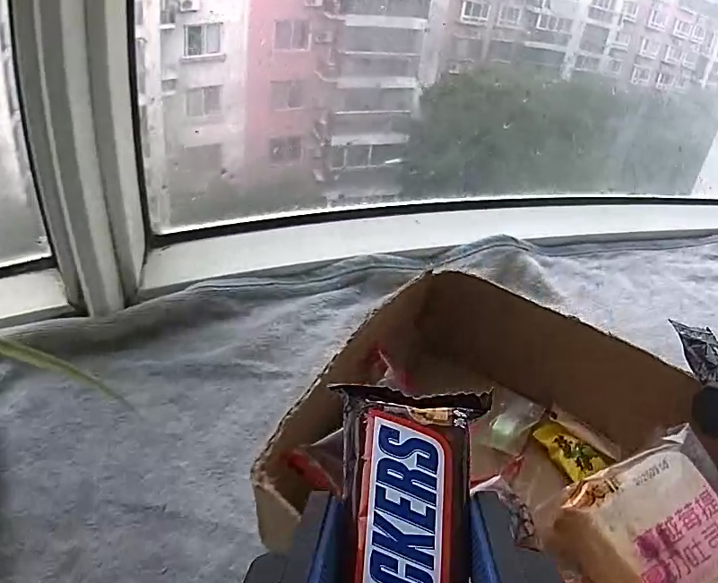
the spot at pixel (389,552) depth: 0.10 metres.
cardboard box (x, y): (603,363)
the grey cloth seen at (128,470) depth (from camera): 0.25 metres.
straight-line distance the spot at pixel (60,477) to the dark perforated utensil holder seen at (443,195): Not in this picture.
estimated depth of the black candy packet seen at (706,349): 0.19 metres.
